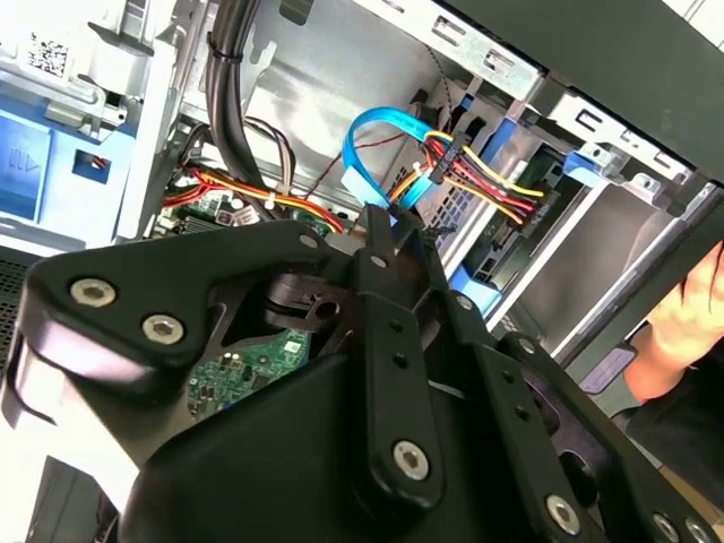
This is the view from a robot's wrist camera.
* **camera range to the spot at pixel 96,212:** 15.9 cm
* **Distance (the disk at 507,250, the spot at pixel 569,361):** 7.9 cm
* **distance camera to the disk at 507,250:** 22.3 cm
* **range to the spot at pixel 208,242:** 9.3 cm
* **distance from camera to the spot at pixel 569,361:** 24.8 cm
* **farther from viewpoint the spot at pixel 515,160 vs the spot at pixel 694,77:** The spot at pixel 515,160
